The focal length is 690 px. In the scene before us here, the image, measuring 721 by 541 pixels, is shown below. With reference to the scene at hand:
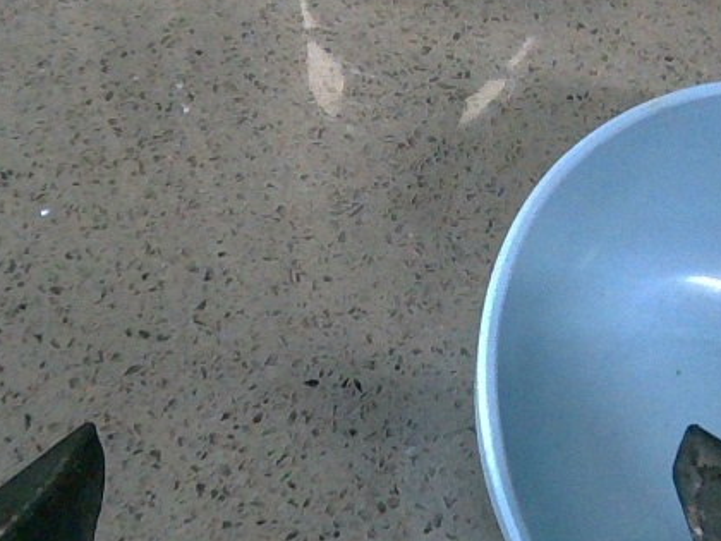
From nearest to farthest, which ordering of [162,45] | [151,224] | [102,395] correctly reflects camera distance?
[102,395], [151,224], [162,45]

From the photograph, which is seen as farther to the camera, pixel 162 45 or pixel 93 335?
pixel 162 45

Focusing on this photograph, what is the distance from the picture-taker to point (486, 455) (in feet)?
0.356

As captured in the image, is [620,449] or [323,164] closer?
[620,449]

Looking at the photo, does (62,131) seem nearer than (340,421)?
No

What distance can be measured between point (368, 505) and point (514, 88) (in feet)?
0.427

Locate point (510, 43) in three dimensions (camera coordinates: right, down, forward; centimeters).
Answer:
(4.6, -7.0, 22.0)

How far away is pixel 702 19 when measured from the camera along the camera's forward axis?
0.229m

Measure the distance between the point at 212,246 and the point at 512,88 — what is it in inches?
4.03

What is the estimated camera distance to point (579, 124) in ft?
0.682

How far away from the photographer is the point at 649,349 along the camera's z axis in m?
0.178

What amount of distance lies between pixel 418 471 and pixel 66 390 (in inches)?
3.46

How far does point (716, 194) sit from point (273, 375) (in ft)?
0.372

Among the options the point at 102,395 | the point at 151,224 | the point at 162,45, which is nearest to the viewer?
the point at 102,395

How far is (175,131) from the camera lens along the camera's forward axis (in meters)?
0.198

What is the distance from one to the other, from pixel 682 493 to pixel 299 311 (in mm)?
100

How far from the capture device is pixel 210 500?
0.155 m

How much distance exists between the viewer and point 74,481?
3.38 inches

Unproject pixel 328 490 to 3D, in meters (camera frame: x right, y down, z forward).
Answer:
(-0.007, 0.051, 0.158)

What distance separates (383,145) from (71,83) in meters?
0.096

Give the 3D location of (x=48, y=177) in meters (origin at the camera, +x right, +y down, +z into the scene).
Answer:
(-0.088, -0.026, 0.189)

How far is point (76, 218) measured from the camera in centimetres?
18.4

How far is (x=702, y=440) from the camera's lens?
98 millimetres
